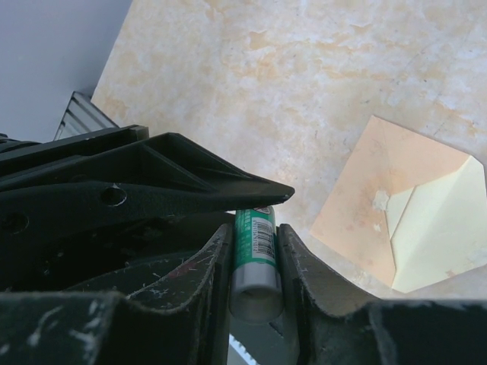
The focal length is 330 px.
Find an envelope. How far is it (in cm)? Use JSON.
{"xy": [404, 220], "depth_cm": 35.4}
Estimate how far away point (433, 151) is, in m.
0.35
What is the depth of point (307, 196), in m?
0.42
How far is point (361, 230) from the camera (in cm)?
37.7
